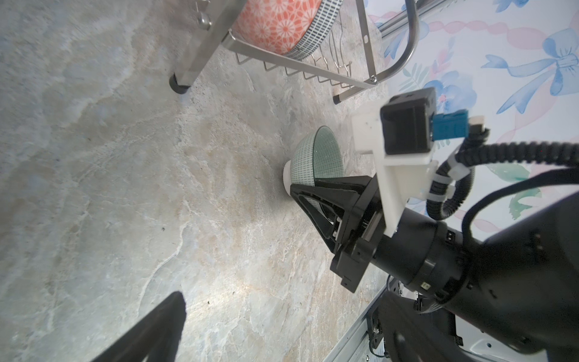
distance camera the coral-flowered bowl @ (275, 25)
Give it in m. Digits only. 0.149
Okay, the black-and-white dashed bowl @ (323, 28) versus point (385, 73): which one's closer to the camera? black-and-white dashed bowl @ (323, 28)
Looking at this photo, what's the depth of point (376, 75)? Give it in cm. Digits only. 34.6
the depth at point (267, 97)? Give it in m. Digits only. 0.277
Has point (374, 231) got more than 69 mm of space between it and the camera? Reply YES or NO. YES
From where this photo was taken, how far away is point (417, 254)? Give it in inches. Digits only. 6.1
